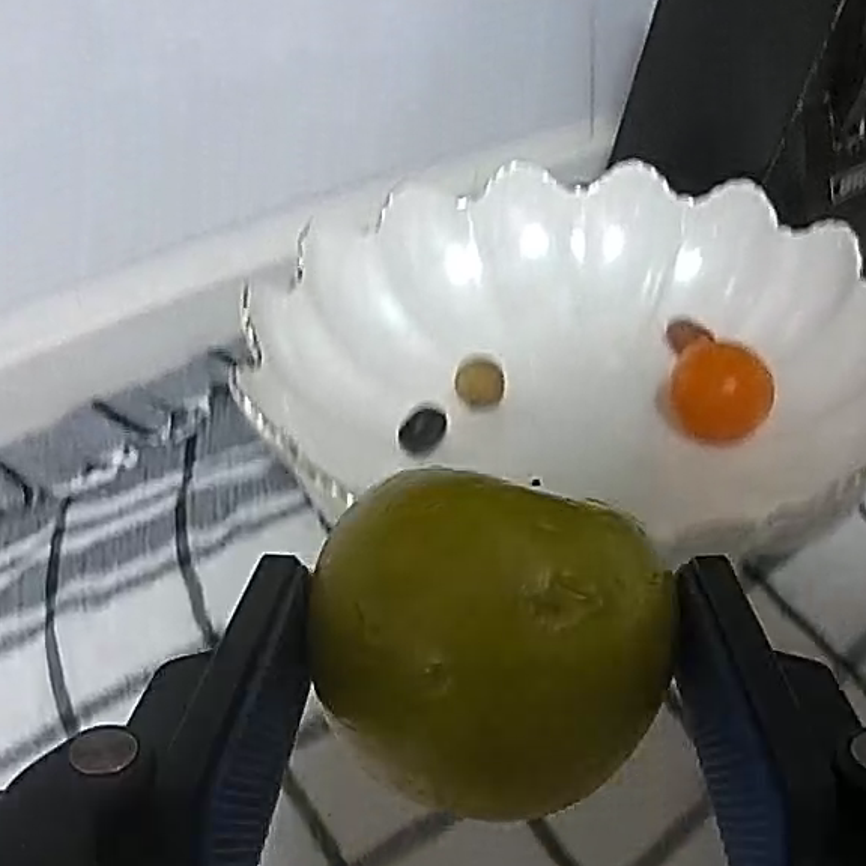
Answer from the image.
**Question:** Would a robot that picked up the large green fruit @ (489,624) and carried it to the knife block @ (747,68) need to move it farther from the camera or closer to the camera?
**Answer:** Farther.

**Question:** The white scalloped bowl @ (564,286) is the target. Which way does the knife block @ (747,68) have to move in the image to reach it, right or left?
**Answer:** Left.

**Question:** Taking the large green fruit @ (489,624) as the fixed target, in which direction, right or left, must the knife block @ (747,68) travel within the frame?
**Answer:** Left.

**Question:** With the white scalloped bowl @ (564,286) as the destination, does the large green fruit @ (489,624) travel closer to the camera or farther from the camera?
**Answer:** Farther.

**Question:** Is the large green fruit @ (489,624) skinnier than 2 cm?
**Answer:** No.

